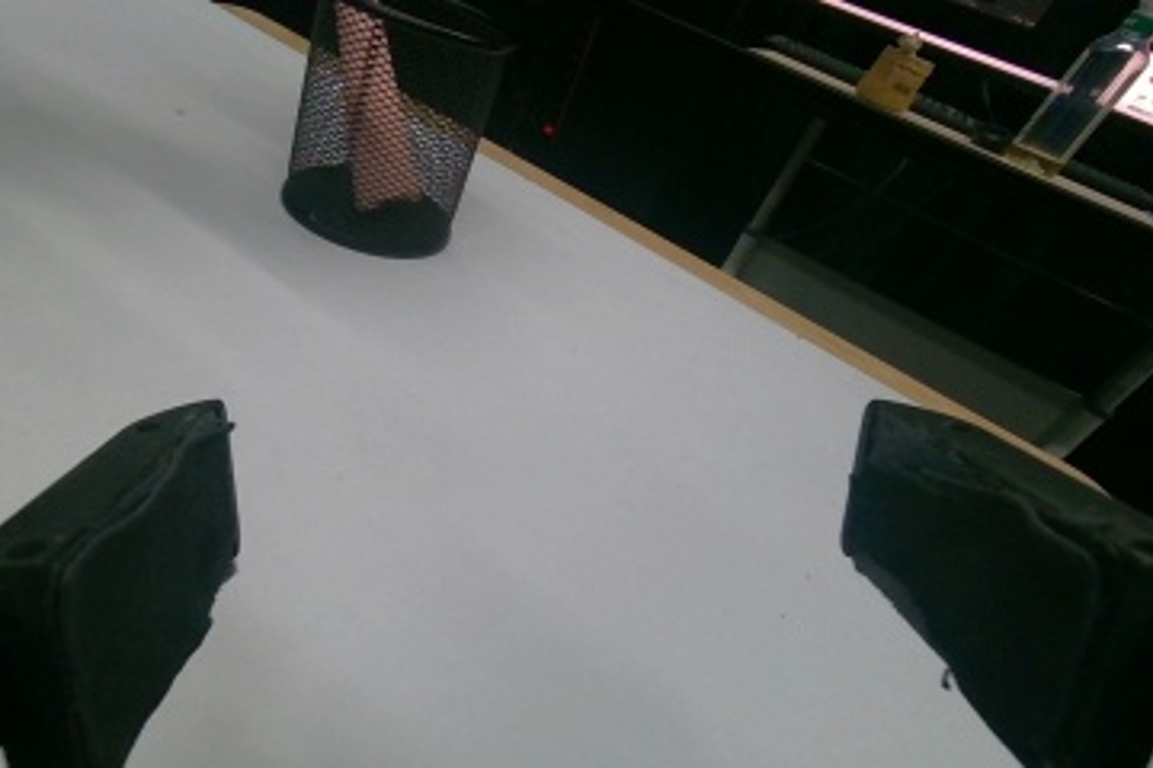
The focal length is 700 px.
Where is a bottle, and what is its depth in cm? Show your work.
Position in the image: (1112, 62)
Edge pixels: (1070, 68), (1114, 105)
Size in pixels = sqrt((1114 - 1070)**2 + (105 - 68)**2) = 57 px
Real size ~ 8.1 cm
Depth = focal length * real size / size in pixels = 700 * 8.1 / 57 = 99.5 cm
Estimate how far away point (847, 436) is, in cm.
32.6
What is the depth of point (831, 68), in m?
1.302
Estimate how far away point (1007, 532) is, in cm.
6.7
